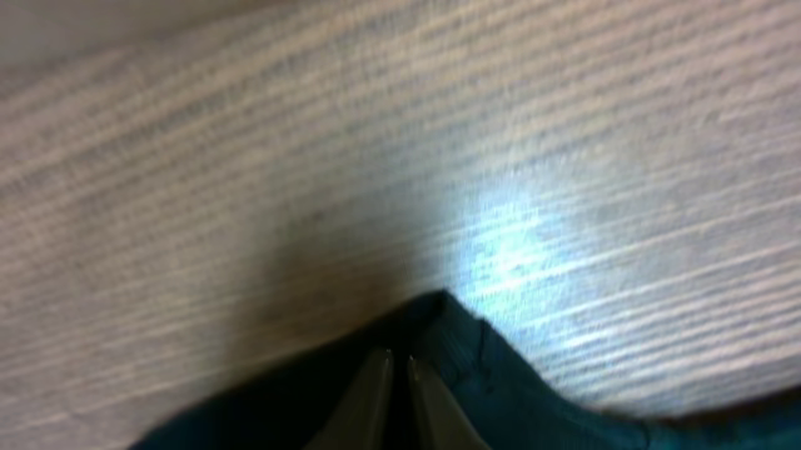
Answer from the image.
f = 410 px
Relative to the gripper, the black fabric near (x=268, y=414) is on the left.
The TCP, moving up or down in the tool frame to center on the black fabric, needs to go 0.04 meters down.
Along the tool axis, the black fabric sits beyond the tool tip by 0.02 meters.
